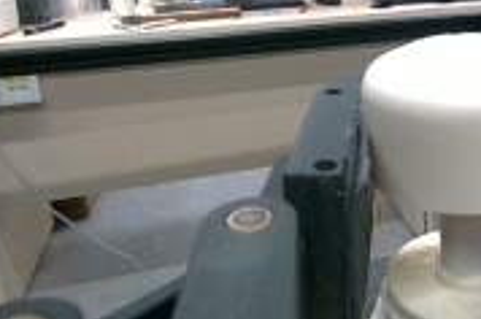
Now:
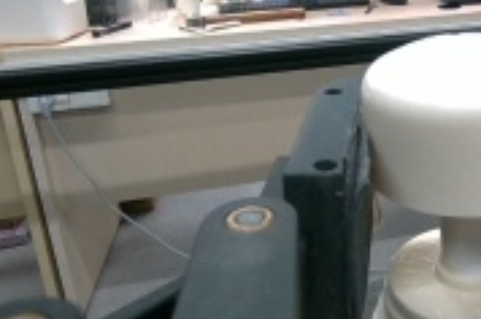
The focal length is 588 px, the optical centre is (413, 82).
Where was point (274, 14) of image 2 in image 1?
[210, 13]
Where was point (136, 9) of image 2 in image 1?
[69, 10]
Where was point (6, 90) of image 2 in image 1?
out of view
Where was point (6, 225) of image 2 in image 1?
out of view
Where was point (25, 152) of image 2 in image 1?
out of view
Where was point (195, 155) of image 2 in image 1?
[131, 152]
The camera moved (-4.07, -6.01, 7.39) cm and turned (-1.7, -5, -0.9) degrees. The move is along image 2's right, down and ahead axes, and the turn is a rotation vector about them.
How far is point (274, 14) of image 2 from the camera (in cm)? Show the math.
In image 1: (210, 13)
Lens distortion: small
With the camera's turn undone = (210, 13) rotated by (1.7, 5, 0.9) degrees = (266, -5)
Shift in y = -5 - 14 = -19 px
Pixels from centre = -5 - 82 = -87 px
Depth = (focal length * move down - pixels from centre * move ahead) / shift = (588 * (-6.01) - (-87) * 7.39) / (-19) = (-3533.88 - (-642.93)) / (-19) = -2890.95 / (-19) = 152.2 cm
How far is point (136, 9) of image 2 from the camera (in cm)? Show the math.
In image 1: (69, 10)
Lens distortion: small
With the camera's turn undone = (69, 10) rotated by (1.7, 5, 0.9) degrees = (135, -9)
Shift in y = -9 - 9 = -18 px
Pixels from centre = -9 - 82 = -91 px
Depth = (focal length * move down - pixels from centre * move ahead) / shift = (588 * (-6.01) - (-91) * 7.39) / (-18) = (-3533.88 - (-672.49)) / (-18) = -2861.39 / (-18) = 159.0 cm
